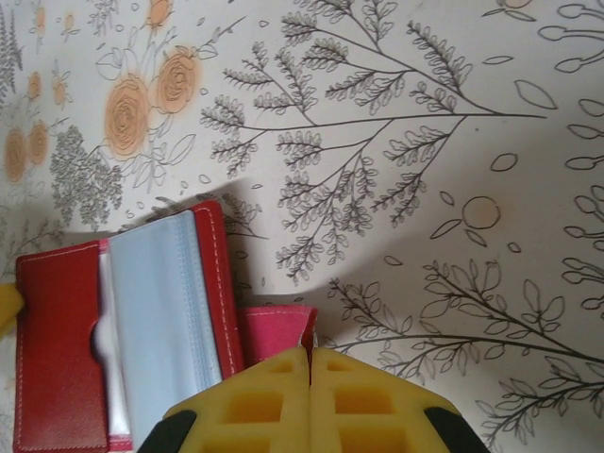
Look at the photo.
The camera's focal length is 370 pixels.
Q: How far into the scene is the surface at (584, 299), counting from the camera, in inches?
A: 3.3 in
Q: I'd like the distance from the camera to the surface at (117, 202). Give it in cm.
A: 19.3 cm
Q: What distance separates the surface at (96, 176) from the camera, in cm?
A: 20.4 cm
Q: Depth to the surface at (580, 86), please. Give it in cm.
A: 8.4 cm
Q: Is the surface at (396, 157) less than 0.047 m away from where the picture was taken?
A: no
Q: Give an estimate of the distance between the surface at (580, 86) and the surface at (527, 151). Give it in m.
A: 0.017 m
